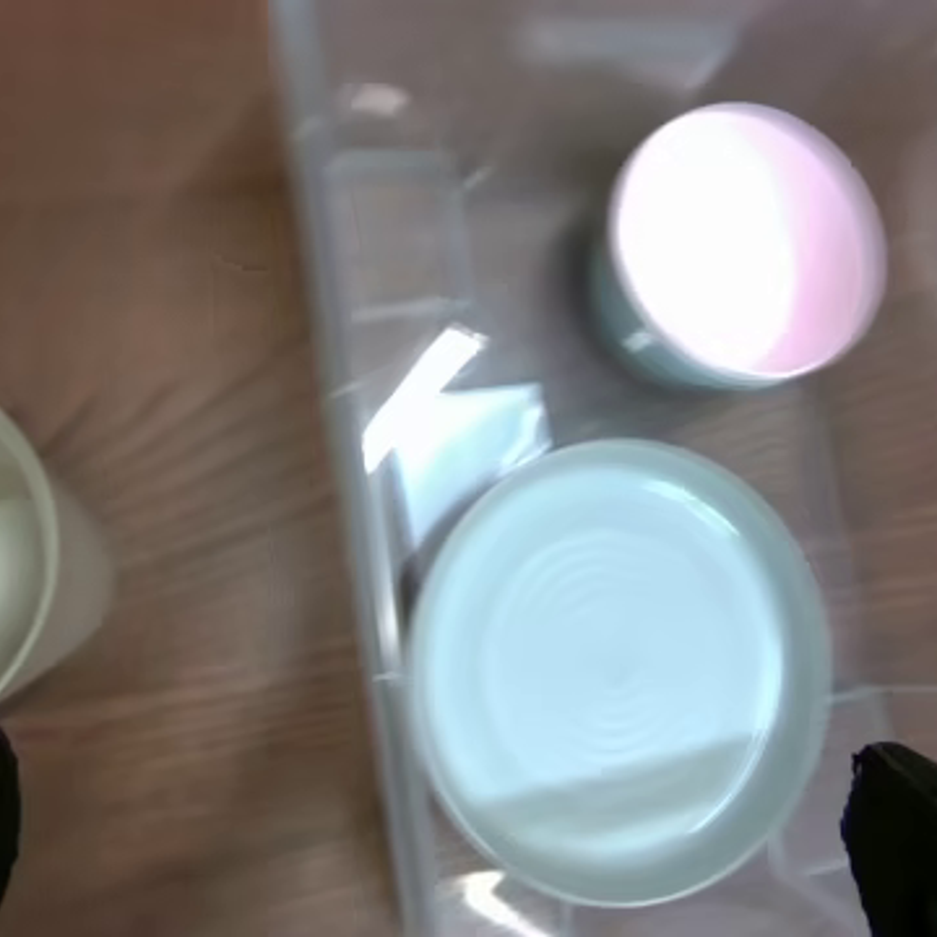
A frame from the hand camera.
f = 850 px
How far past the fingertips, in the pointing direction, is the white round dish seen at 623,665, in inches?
Around 8.8 in to go.
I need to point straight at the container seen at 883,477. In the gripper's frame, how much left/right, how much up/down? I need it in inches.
It's 9.1 in right and 4.8 in down.
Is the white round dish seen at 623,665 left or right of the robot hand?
The white round dish seen at 623,665? right.
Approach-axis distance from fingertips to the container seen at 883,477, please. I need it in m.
About 0.320 m.
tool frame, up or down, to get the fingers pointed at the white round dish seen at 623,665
Move the gripper down.
